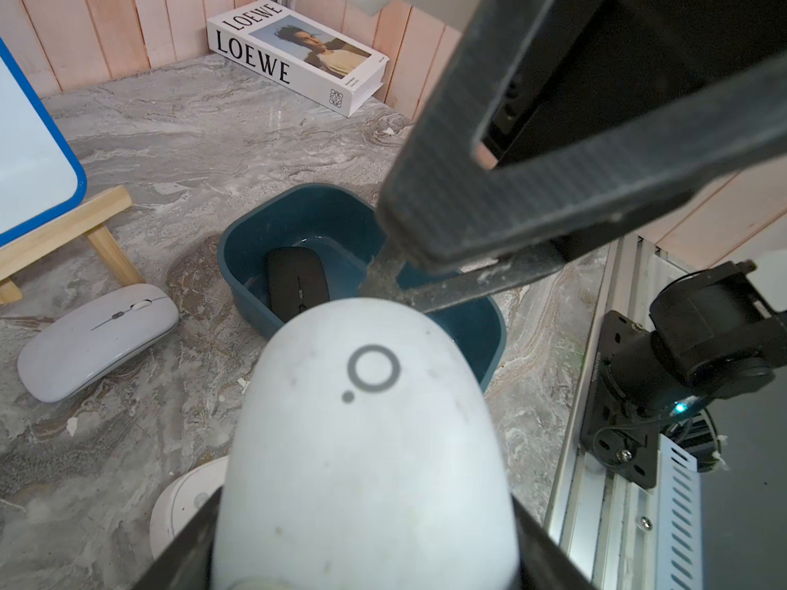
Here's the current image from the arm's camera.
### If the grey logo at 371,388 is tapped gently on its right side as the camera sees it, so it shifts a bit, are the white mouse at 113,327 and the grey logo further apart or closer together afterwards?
Closer together

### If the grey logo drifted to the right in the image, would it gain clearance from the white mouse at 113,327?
Yes

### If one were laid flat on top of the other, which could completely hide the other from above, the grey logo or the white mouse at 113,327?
The white mouse

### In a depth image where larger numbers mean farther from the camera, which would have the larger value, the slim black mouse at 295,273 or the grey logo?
The slim black mouse

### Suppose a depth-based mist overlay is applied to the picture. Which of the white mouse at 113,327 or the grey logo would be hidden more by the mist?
The white mouse

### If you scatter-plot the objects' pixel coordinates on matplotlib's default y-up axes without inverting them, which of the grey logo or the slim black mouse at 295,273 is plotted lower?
The slim black mouse

